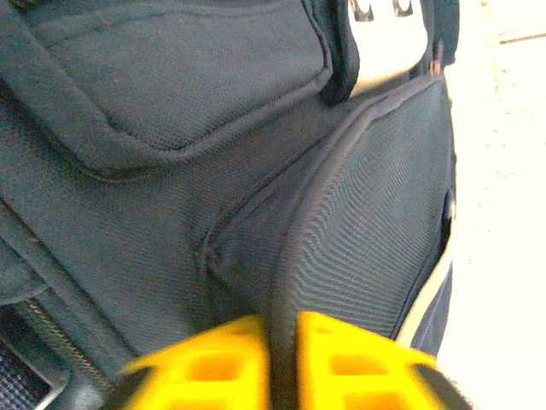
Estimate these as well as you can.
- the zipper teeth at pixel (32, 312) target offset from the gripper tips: left: 6 cm, up: 1 cm, back: 1 cm
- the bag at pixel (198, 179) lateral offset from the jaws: left: 3 cm
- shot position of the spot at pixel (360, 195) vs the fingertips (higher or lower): higher
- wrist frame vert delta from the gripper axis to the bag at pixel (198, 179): up: 3 cm
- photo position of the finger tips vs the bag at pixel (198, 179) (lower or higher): lower
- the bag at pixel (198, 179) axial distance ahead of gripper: 3 cm
